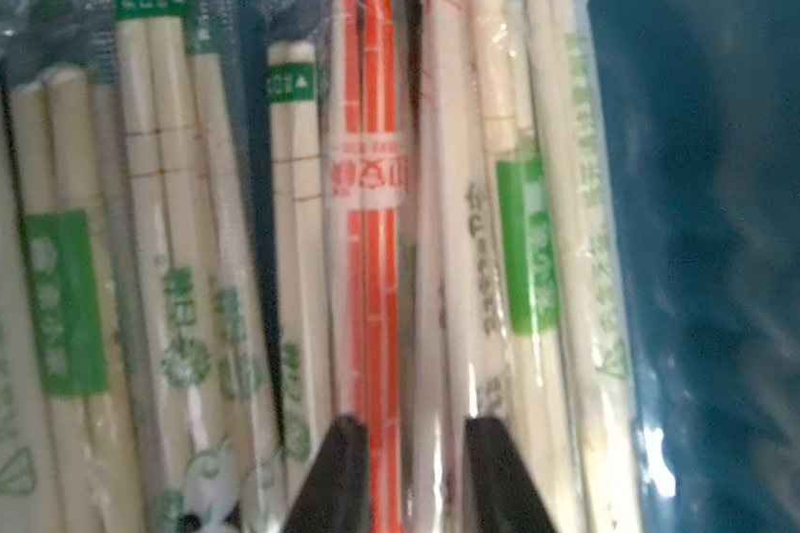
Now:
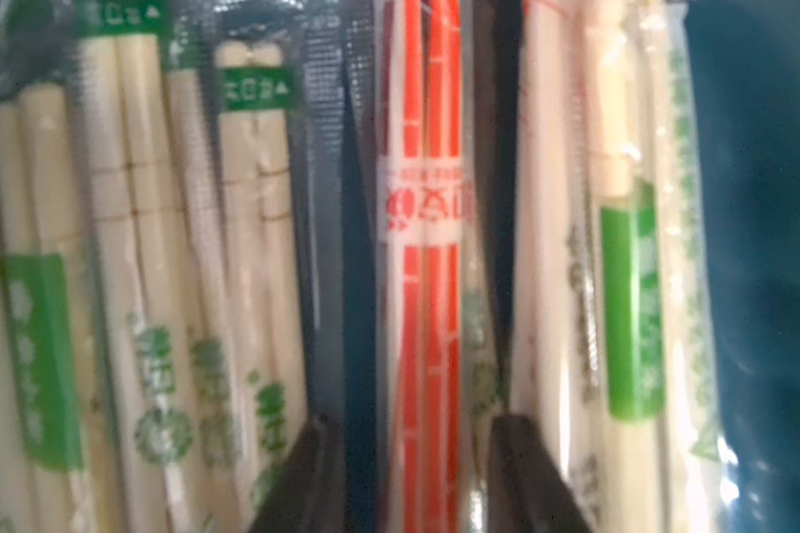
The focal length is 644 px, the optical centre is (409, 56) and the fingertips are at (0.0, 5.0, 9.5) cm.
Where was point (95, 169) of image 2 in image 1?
[128, 132]
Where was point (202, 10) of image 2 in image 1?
out of view
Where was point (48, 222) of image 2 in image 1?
[70, 184]
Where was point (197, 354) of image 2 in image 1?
[217, 297]
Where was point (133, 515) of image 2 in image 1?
[159, 429]
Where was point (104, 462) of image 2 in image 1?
[126, 386]
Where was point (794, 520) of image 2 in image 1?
[711, 442]
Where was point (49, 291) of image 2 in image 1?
[67, 244]
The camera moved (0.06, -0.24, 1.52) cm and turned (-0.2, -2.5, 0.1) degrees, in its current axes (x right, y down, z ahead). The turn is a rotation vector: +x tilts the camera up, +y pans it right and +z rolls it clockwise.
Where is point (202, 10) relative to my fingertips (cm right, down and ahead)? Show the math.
Match in image 1: out of view, so can't triangulate
Depth ≈ 8.4 cm
Right of the camera = (x - centre x) · depth / focal length = (202 - 409) · 8.4 / 644 = -2.7 cm
Down from the camera = (y - centre y) · depth / focal length = (10 - 56) · 8.4 / 644 = -0.6 cm
Offset = (right, down, depth) - fingertips = (-2.7, -0.6, 8.4) - (0.0, 5.0, 9.5) = (-2.7, -5.6, -1.1) cm
Between the fingers? no
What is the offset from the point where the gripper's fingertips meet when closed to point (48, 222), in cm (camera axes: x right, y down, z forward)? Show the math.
Match in image 1: (70, 184)
Lens distortion: small
Corrected for the turn = (70, 184) rotated by (0.2, 2.5, -0.1) degrees = (106, 179)
Shift in x = 106 - 48 = 58 px
Pixels from centre = 106 - 409 = -303 px
Depth = (focal length · move right - pixels from centre · move ahead) / shift = (644 · 0.06 - (-303) · 1.52) / 58 = (38.64 - (-460.56)) / 58 = 499.2 / 58 = 8.6 cm
Right of the camera = (x - centre x) · depth / focal length = (48 - 409) · 8.6 / 644 = -4.8 cm
Down from the camera = (y - centre y) · depth / focal length = (222 - 56) · 8.6 / 644 = 2.2 cm
Offset = (right, down, depth) - fingertips = (-4.8, 2.2, 8.6) - (0.0, 5.0, 9.5) = (-4.8, -2.8, -0.9) cm
Between the fingers? no
